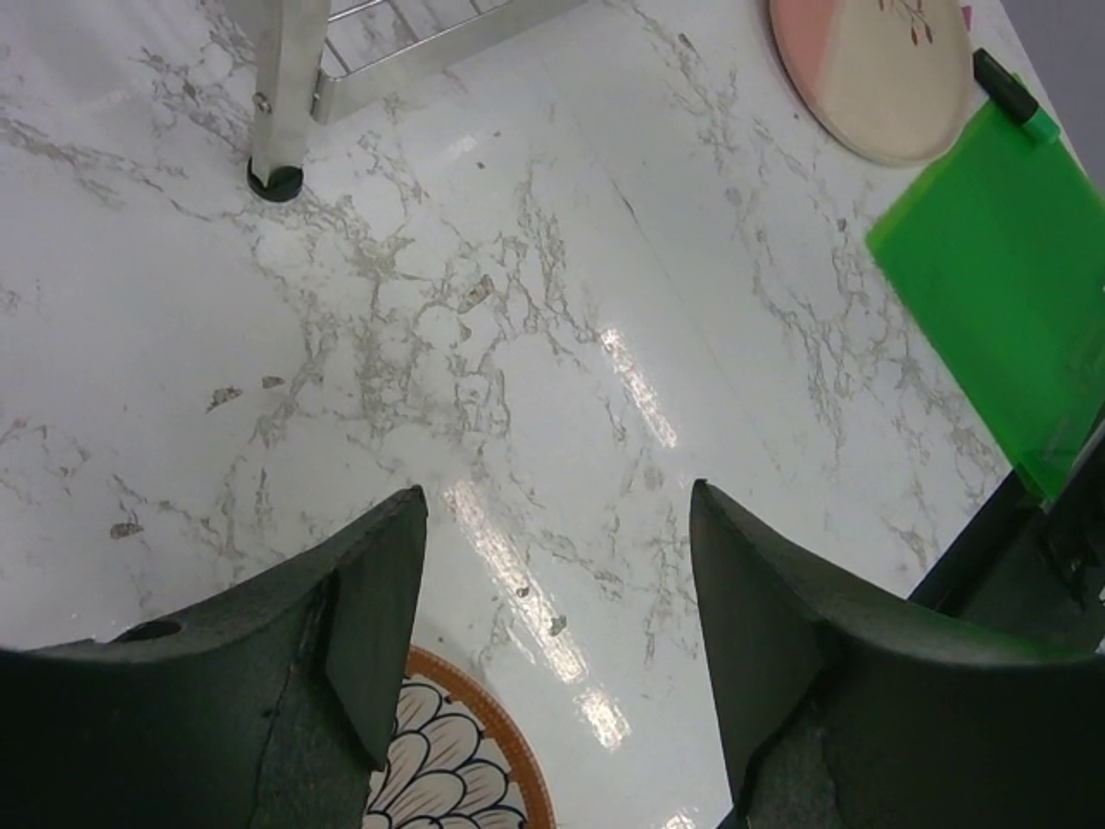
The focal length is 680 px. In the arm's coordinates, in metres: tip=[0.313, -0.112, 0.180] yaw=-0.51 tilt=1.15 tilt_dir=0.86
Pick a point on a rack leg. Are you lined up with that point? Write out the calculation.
Rack leg: at (289, 50)
Spot straight below the gripper: (404, 538)
Gap right in the image: about -0.065 m
Gap up in the image: about 0.151 m
Image right, in the arm's axes = (cos(yaw), sin(yaw)) = (cos(-0.51), sin(-0.51)) = (0.873, -0.488)
Image up, in the arm's axes = (-sin(yaw), cos(yaw)) = (0.488, 0.873)
Move = gap right * image right + gap up * image up = -0.065 * (0.873, -0.488) + 0.151 * (0.488, 0.873) = (0.017, 0.164) m
New position = tip + move = (0.313, -0.112) + (0.017, 0.164) = (0.330, 0.052) m
Distance to move = sqrt(0.017^2 + 0.164^2) = 0.165 m
Lined up (within 0.02 m)? 0.165 >= 0.02, so no
